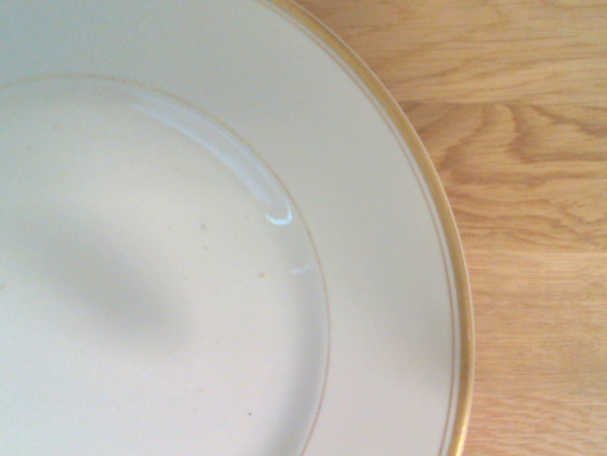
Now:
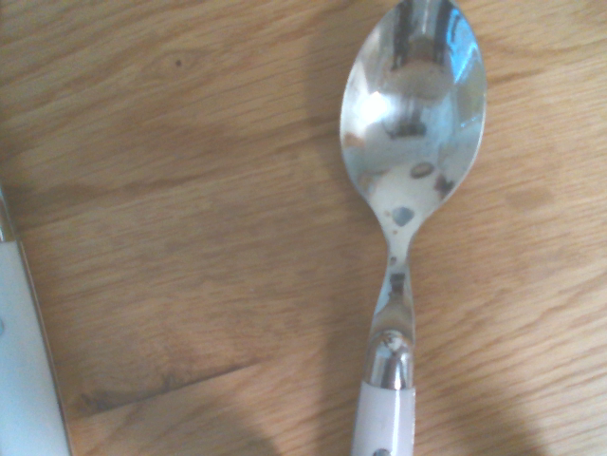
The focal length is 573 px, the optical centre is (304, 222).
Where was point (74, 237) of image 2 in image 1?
out of view
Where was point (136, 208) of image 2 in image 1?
out of view
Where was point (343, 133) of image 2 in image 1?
out of view
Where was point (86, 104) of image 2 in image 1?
out of view
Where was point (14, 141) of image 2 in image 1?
out of view
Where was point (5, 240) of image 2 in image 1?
out of view
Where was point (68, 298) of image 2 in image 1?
out of view
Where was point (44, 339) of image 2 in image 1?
out of view
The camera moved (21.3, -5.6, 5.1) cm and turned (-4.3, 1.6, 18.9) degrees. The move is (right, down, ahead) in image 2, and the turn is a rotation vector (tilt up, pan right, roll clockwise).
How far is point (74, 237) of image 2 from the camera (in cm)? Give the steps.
Same point in image 1: out of view, so can't triangulate
Depth: about 15.4 cm
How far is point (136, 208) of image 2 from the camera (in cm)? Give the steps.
Same point in image 1: out of view, so can't triangulate
Depth: about 15.4 cm
